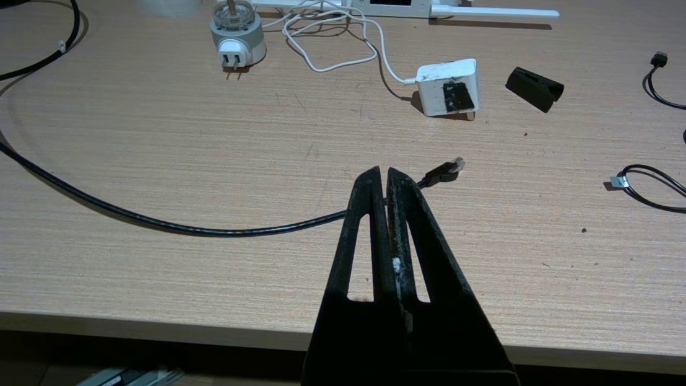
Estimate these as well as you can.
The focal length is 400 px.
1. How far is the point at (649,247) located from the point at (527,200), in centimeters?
10.2 cm.
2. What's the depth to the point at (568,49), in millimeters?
517 mm.
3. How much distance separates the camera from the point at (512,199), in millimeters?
362 mm.
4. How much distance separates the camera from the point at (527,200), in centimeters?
36.2 cm.
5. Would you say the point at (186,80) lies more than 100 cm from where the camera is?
No.
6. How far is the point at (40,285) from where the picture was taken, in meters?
0.307 m.
